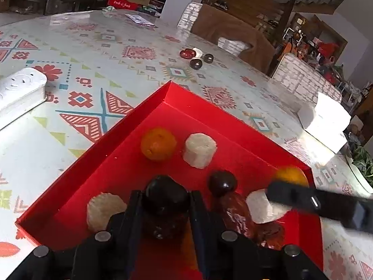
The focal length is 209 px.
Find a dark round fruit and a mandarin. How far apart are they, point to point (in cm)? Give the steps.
Dark round fruit: pixel (165, 192), depth ~ 11.3 cm
Mandarin: pixel (157, 144), depth ~ 18.5 cm
Difference in the image plane ~ 2.7 cm
Depth difference = 18.5 - 11.3 = 7.2 cm
Distance = sqrt(difference in the image plane**2 + depth difference**2) = sqrt(2.7**2 + 7.2**2) = 7.7 cm
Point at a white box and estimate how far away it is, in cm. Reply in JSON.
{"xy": [324, 120], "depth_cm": 40.1}
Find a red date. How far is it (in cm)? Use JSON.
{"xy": [237, 214], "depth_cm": 15.6}
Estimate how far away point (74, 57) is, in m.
0.301
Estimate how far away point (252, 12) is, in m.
3.076
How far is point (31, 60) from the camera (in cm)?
25.9
